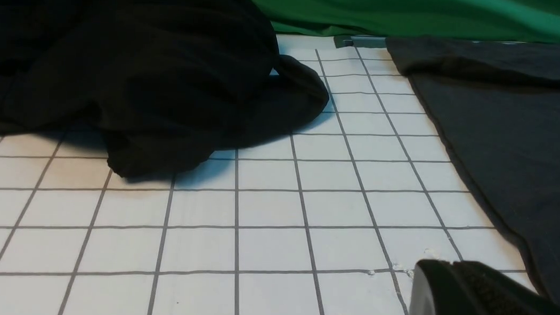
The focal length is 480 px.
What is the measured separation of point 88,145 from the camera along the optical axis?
1.255ft

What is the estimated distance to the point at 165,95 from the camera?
32.1 centimetres

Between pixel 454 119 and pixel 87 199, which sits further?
pixel 454 119

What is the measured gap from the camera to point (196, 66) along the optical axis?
1.081 ft

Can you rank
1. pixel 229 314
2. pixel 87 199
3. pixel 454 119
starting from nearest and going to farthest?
pixel 229 314, pixel 87 199, pixel 454 119

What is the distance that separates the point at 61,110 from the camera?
33.5 cm

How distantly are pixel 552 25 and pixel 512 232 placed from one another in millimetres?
400

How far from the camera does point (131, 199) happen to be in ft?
1.090

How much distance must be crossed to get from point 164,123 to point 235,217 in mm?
79

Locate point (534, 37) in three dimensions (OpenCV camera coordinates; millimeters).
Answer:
(313, -148, 605)

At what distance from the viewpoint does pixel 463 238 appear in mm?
323

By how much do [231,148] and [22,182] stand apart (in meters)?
0.152

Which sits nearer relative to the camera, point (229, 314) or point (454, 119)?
point (229, 314)

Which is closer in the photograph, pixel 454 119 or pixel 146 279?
pixel 146 279

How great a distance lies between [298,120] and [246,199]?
0.101m

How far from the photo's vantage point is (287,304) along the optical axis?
0.881 ft

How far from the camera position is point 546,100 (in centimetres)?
45.2

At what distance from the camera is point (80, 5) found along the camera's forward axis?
378mm

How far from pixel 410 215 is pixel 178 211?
159 millimetres

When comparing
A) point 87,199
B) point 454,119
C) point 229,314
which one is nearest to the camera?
point 229,314

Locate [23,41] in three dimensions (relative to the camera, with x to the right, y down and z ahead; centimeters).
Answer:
(-21.3, -9.6, 40.0)

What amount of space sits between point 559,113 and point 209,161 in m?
0.314

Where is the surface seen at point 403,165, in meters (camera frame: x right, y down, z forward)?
(0.096, 0.006, 0.376)
